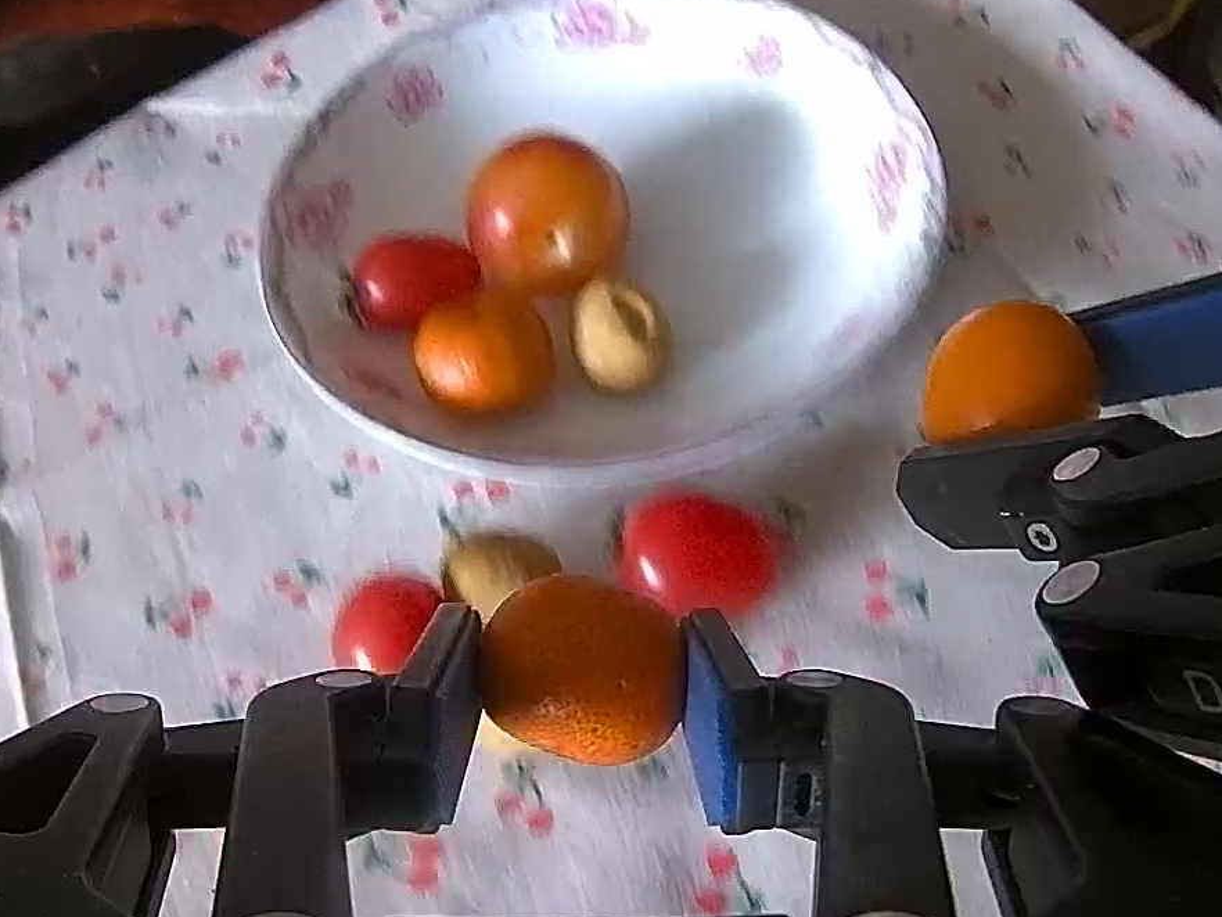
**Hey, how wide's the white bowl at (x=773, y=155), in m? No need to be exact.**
0.17 m

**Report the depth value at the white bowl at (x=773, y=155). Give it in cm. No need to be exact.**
29 cm

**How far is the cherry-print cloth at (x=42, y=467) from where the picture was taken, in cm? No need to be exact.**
27 cm

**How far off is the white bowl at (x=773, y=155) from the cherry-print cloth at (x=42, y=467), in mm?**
229 mm

